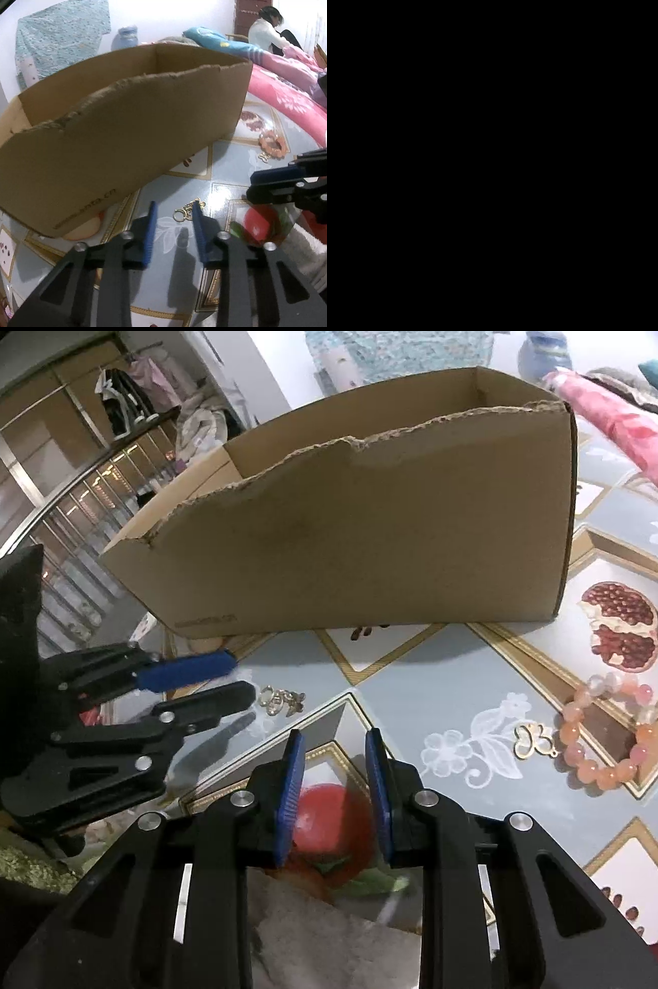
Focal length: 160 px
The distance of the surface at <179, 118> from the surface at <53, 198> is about 12.1cm.
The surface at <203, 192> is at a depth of 15.4cm.
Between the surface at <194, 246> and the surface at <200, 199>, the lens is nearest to the surface at <194, 246>.
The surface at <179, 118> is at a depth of 12.8cm.
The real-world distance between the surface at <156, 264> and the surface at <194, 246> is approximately 3.6cm.
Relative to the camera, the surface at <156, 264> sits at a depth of 11.0cm.
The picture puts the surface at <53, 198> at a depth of 9.3cm.
